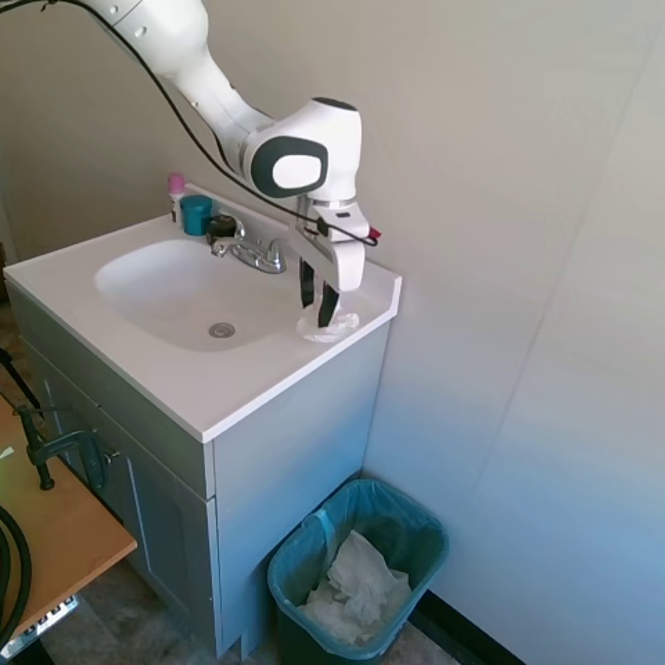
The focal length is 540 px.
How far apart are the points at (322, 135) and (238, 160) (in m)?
0.120
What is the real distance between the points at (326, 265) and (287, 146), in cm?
19.3
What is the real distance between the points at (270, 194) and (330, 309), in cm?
22.4
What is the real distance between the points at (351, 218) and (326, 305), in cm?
15.1
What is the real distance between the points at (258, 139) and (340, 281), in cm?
22.8
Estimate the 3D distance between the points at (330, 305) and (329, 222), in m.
0.152
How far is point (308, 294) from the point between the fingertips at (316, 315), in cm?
4.2
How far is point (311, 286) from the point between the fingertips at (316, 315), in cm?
5.2
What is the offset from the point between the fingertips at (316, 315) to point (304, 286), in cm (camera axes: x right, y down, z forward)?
-2.1, -5.0, 0.3
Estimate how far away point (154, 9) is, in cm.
56.6
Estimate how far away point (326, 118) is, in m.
0.726
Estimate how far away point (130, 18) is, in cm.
57.0
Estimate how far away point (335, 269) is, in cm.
78.6
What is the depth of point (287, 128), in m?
0.718
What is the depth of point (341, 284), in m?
0.794
